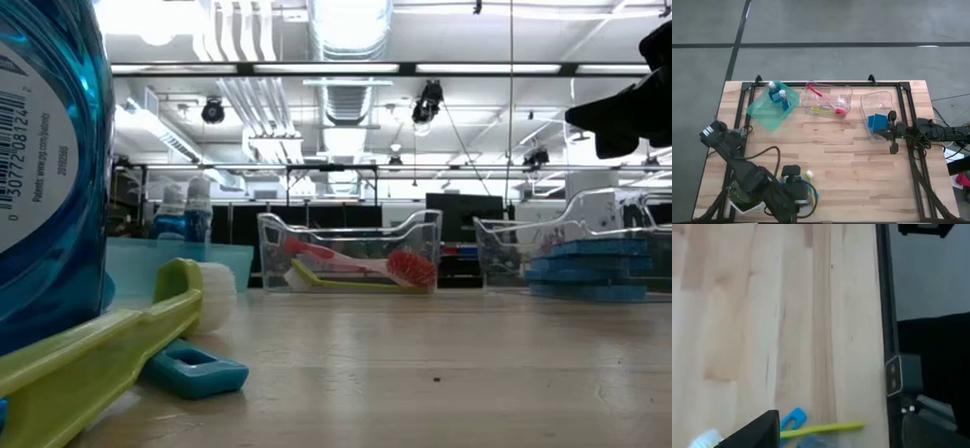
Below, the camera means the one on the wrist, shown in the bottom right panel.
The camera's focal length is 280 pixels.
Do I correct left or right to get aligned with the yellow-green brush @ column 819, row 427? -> Left
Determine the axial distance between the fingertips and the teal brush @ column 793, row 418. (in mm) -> Approx. 239 mm
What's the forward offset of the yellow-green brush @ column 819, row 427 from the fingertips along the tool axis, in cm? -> Approx. 22.5 cm
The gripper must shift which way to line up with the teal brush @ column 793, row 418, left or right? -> Left
